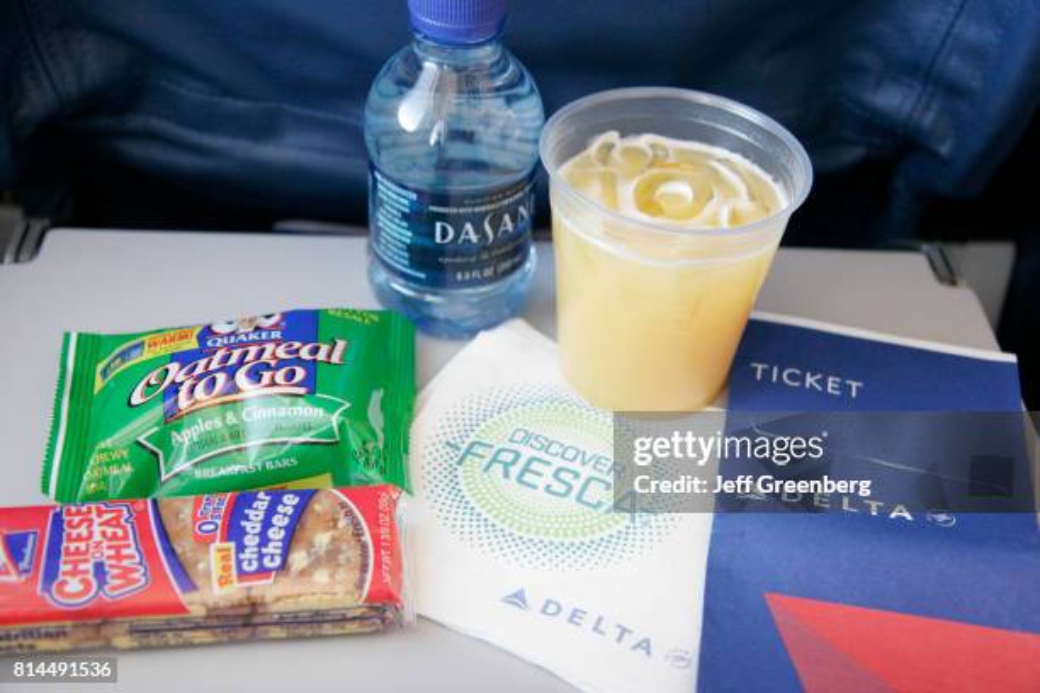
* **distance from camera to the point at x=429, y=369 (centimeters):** 57.9
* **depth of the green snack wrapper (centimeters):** 53.3
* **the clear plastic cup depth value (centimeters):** 51.7
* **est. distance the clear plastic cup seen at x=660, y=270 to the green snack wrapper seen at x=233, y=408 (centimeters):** 14.7
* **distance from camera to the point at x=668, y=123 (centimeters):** 57.4
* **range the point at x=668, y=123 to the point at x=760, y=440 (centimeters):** 11.7
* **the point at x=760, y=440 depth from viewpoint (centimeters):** 56.1
